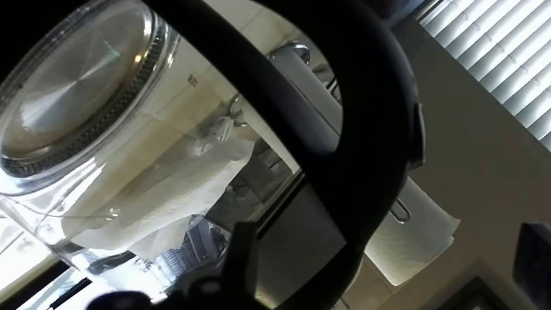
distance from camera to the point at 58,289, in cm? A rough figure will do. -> ~65 cm
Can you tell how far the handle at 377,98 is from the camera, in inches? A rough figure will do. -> ~7 in
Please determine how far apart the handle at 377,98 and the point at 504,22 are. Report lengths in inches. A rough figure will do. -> ~51 in
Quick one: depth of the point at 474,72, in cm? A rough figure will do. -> ~129 cm
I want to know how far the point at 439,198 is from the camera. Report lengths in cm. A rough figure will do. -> ~121 cm
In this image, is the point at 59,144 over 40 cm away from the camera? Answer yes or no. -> No
